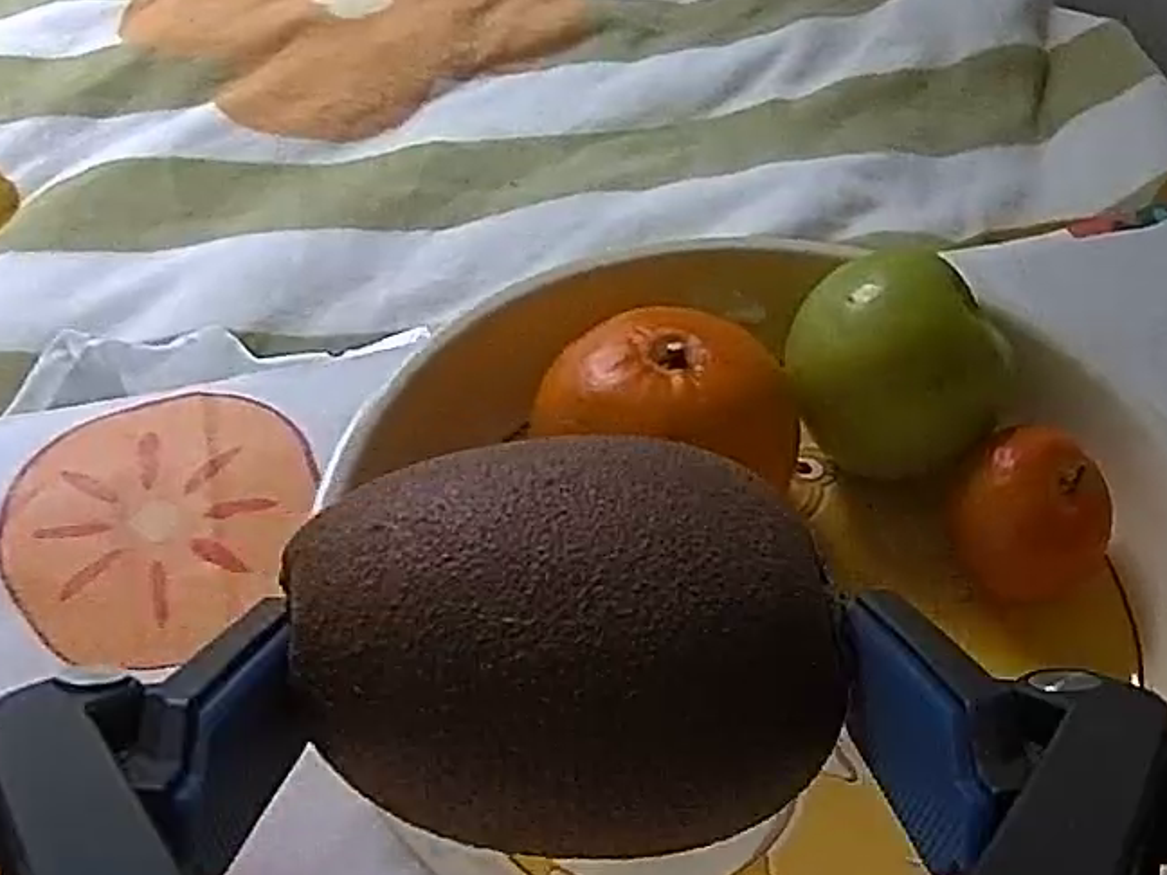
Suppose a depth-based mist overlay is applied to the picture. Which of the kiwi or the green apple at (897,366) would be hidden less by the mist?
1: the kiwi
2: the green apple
1
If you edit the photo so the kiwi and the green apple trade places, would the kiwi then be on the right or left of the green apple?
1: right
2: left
1
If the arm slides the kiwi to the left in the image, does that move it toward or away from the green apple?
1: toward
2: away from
2
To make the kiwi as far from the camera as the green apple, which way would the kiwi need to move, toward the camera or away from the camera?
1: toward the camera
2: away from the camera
2
